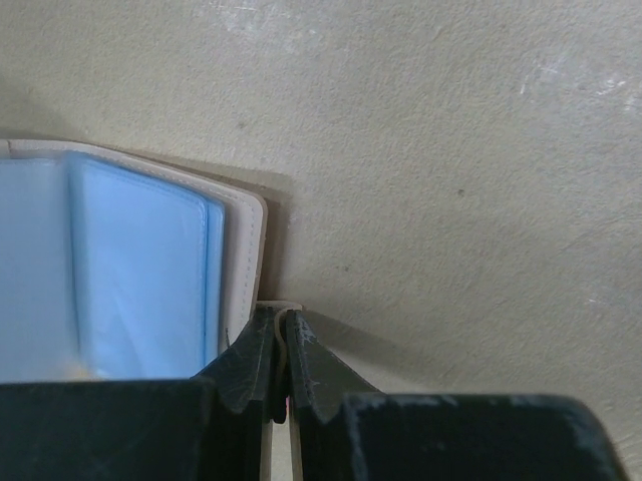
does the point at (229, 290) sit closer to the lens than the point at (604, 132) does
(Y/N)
N
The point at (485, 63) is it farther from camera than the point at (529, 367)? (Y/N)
N
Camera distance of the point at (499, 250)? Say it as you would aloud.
Thirteen centimetres
